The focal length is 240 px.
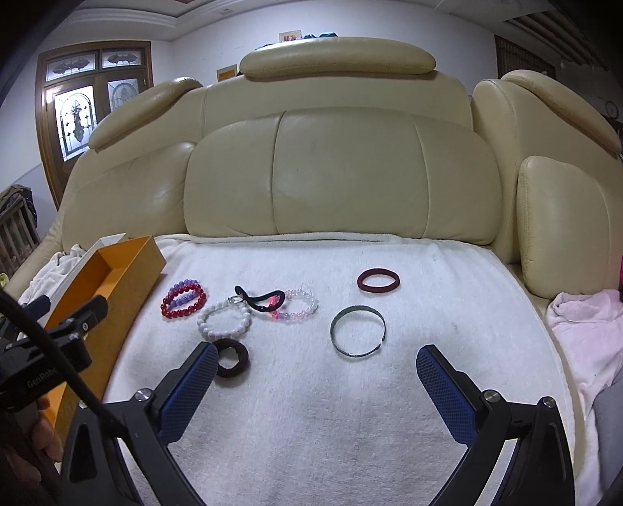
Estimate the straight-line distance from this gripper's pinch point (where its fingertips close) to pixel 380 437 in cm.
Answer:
12.8

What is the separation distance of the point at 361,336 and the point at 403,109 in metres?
0.50

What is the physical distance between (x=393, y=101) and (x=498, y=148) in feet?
0.89

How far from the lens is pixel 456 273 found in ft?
1.04

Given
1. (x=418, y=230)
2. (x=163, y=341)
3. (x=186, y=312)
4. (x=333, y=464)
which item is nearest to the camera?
(x=333, y=464)

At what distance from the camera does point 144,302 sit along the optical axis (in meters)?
0.32

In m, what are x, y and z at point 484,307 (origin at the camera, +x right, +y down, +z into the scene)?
(0.229, 0.045, 0.262)

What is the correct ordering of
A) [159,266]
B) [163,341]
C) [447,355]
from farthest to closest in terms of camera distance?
[159,266] > [163,341] > [447,355]

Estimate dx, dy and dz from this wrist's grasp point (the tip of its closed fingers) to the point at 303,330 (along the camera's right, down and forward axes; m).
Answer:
(-0.014, 0.029, 0.140)

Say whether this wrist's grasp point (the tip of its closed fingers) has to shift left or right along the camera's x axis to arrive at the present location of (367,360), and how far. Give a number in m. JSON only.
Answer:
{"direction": "right", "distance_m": 0.054}

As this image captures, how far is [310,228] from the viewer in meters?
0.41

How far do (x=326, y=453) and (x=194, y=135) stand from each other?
738 mm

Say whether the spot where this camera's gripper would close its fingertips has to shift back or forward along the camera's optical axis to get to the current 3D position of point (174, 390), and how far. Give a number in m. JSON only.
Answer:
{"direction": "back", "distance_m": 0.062}

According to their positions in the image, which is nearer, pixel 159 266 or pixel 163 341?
pixel 163 341

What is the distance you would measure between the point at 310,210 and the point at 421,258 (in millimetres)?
201

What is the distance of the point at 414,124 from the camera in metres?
0.37

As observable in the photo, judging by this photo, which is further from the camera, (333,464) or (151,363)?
(151,363)

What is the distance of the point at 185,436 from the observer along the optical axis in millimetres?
172

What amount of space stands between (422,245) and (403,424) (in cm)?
29.2

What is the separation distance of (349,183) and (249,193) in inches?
7.22

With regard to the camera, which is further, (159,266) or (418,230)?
(418,230)

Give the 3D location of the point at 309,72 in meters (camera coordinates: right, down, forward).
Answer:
(-0.012, -0.488, 0.426)

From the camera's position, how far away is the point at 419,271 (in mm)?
327

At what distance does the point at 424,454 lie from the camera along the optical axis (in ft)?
0.49

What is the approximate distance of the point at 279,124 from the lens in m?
0.40

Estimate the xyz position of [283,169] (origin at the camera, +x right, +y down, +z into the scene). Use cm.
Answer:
(-5.6, -18.6, 39.4)

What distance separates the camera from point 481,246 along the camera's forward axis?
42.6 centimetres
